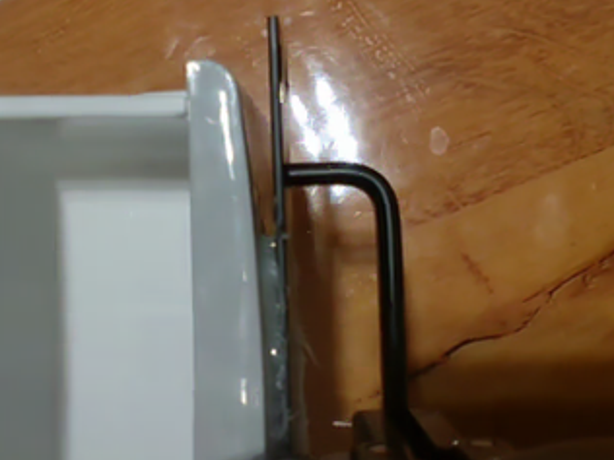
1. Depth of the surface at (484, 191) from the viewer? Reply in plain English.
Seen from the camera, the surface at (484, 191) lies at a depth of 374 mm.
2. The surface at (117, 61) is how far from the camera? Reply in plain English.
The surface at (117, 61) lies at roughly 382 mm from the camera.
3. So how far away from us is the surface at (418, 375) in this picture? Reply in plain English.
The range from the camera to the surface at (418, 375) is 374 mm.
4. How far into the scene is the surface at (609, 292), counting from the camera? Reply in plain English.
Along the camera's viewing axis, the surface at (609, 292) is 371 mm out.
5. From this vantage point, how far off is the surface at (389, 26)? Reply in plain English.
Measured from the camera, the surface at (389, 26) is 376 mm away.
6. Guess how far the surface at (609, 208) is from the lens. Reply in plain English.
The distance from the camera to the surface at (609, 208) is 371 mm.
